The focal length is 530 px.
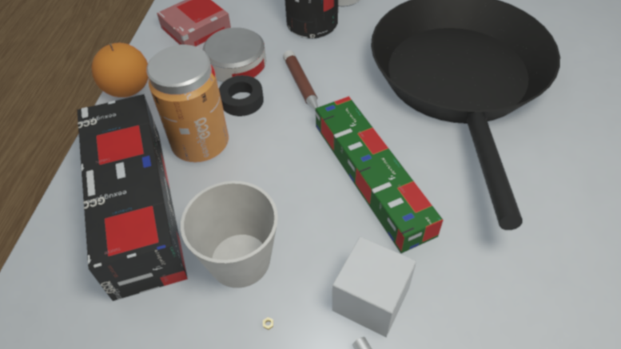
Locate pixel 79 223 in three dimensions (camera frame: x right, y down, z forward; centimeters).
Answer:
(-25.9, 5.5, 59.4)

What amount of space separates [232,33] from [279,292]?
0.384 meters

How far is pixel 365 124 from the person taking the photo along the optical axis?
2.055 feet

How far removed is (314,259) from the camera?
1.831 feet

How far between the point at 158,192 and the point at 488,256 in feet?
1.130

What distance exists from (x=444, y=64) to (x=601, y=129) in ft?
0.697

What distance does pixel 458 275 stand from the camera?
1.781 feet

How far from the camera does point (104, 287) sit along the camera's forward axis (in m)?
0.509

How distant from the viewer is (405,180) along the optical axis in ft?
1.884

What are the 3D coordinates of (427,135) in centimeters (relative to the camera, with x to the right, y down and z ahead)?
(14.6, -4.8, 66.0)

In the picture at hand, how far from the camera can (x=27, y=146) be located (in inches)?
67.22

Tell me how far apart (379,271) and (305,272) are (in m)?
0.095

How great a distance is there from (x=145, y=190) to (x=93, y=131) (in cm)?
10.9

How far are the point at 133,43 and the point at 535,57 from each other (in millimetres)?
569

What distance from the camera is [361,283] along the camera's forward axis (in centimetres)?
47.7

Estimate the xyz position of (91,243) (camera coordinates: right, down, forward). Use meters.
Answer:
(-0.204, 0.065, 0.494)

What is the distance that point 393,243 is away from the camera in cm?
56.8

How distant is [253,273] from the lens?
1.691ft
